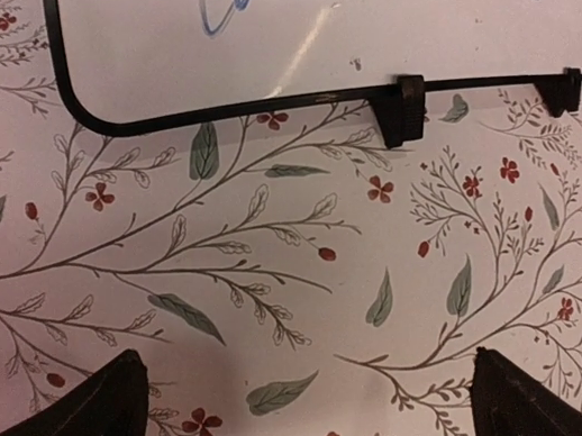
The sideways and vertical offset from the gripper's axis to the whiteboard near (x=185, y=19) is 0.046 meters left and 0.086 meters up.
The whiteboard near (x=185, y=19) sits 0.126 meters from the gripper's fingertips.
